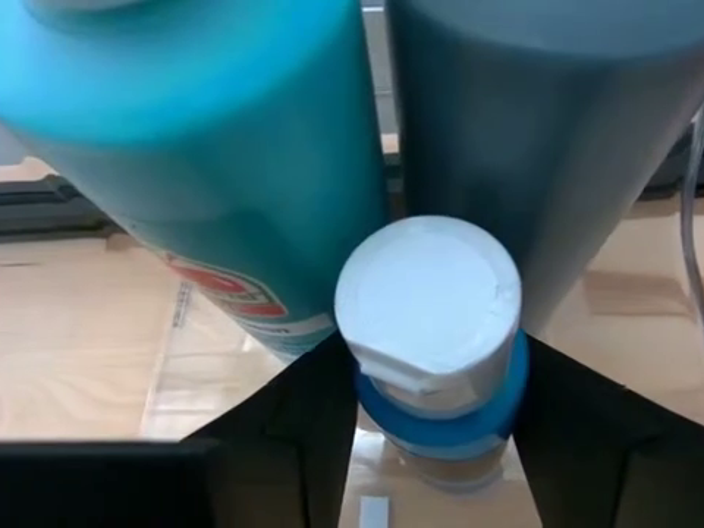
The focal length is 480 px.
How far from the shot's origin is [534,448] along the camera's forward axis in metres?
0.084

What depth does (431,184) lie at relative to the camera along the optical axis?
8.3cm

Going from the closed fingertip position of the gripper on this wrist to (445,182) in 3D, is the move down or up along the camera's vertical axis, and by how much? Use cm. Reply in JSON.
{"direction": "up", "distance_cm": 3.3}

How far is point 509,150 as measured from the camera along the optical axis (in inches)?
2.54

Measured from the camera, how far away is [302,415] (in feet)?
0.216

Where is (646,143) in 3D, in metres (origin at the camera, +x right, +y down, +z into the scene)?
(0.040, -0.016, 0.061)

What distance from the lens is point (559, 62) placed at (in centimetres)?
5.0

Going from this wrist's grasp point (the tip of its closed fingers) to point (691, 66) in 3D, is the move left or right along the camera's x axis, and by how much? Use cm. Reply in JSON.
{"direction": "right", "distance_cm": 1.9}

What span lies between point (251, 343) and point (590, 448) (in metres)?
0.142

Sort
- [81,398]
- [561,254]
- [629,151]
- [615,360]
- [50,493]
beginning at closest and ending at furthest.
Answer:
[50,493] → [629,151] → [561,254] → [615,360] → [81,398]

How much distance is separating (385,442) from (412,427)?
0.088 metres

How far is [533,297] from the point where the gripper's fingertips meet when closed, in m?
0.027

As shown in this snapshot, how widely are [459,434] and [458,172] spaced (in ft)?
0.145

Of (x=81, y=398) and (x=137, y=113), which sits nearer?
(x=137, y=113)

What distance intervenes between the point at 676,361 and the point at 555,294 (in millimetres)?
84

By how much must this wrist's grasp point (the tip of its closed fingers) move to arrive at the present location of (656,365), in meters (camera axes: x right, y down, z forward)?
(0.089, 0.017, 0.052)

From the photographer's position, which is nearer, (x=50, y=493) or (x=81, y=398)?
(x=50, y=493)

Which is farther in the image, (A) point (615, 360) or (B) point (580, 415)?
(A) point (615, 360)

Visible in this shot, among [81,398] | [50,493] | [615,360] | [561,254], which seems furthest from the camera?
[81,398]

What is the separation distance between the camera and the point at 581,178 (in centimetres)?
6.7

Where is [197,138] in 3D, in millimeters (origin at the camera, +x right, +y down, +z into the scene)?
(-16, -13, 50)

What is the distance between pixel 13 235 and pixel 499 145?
0.781ft

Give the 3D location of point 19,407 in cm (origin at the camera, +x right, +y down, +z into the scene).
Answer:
(-12.8, 5.6, 19.2)

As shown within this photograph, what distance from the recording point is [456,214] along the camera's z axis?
0.280ft

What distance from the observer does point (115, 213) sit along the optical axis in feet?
0.215

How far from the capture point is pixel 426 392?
69 millimetres

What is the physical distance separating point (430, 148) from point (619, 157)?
1.08 inches
